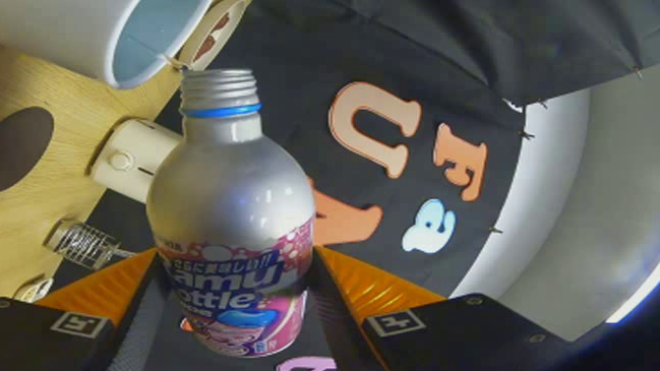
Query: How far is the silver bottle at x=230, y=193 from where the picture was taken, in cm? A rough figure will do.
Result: 10
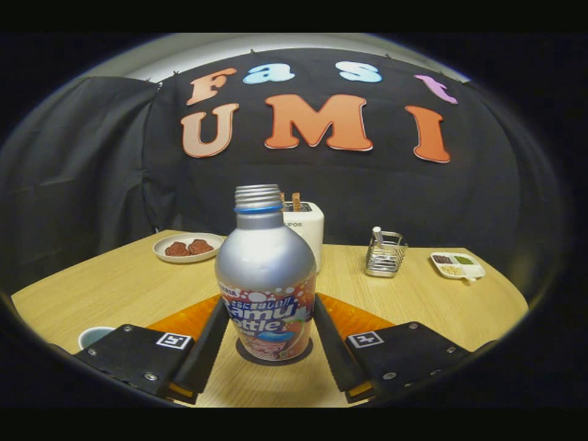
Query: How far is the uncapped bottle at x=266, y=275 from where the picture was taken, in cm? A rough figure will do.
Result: 10
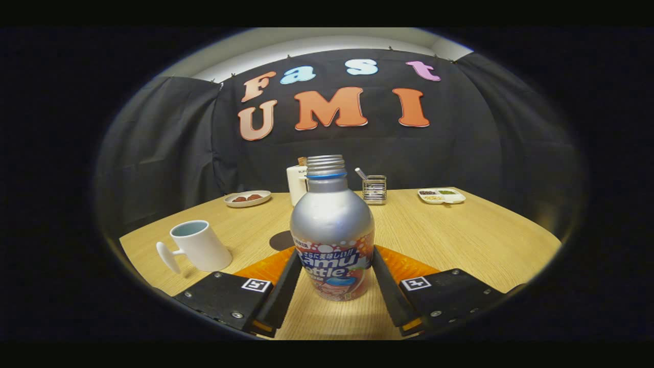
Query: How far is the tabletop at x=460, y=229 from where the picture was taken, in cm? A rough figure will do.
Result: 30
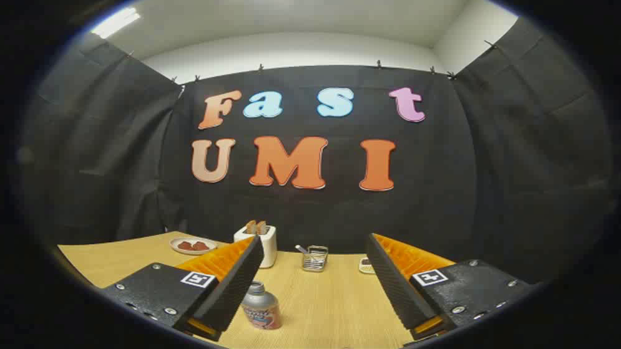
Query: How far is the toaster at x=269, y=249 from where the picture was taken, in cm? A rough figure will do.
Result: 63
